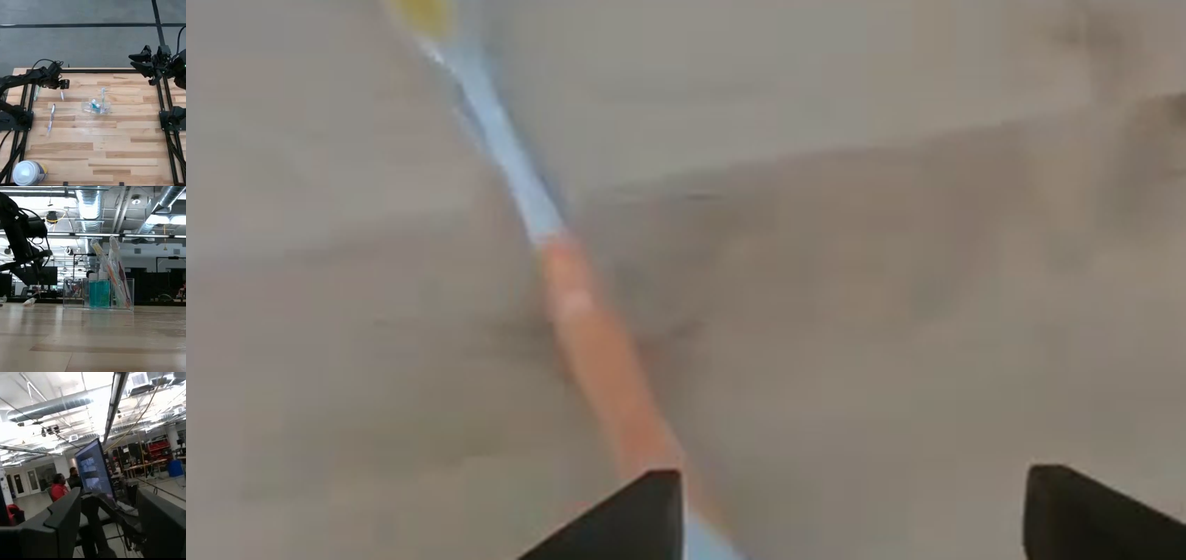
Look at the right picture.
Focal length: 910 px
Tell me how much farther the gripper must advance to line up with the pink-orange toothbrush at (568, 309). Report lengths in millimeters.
roughly 62 millimeters
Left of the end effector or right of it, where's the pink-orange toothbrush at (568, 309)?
left
